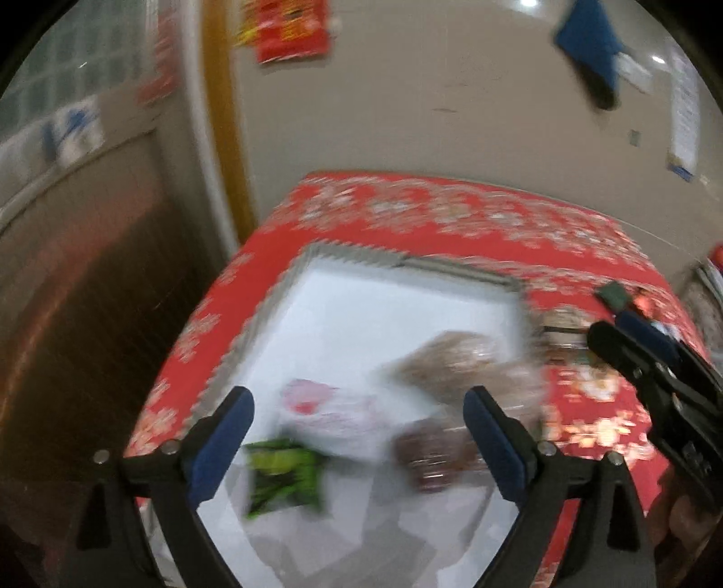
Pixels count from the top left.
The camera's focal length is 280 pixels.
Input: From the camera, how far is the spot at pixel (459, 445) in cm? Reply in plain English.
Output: Its depth is about 13 cm.
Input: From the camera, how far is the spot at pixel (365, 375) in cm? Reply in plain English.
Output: I'd say 21 cm.
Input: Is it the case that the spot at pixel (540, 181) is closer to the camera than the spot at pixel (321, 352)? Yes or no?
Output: No
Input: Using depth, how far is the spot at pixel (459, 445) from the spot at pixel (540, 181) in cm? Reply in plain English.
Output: Looks like 67 cm.
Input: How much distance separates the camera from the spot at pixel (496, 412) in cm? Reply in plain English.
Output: 9 cm.
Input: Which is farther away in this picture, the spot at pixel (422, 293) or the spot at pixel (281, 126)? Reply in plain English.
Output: It's the spot at pixel (281, 126).
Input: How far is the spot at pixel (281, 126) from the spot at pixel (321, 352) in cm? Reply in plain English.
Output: 55 cm or so.
